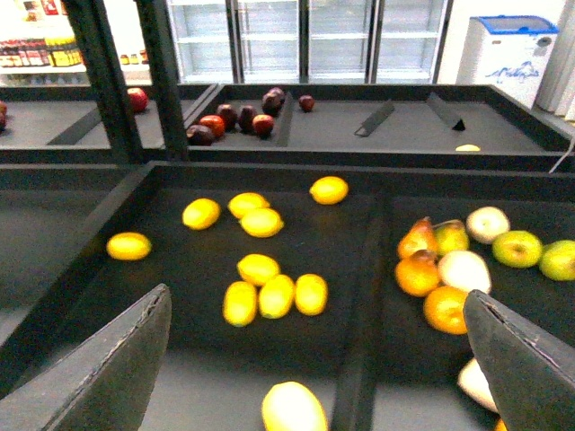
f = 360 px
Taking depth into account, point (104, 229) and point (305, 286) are 17.6 inches apart.
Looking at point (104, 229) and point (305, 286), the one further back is point (104, 229).
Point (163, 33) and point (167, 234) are 18.9 inches apart.
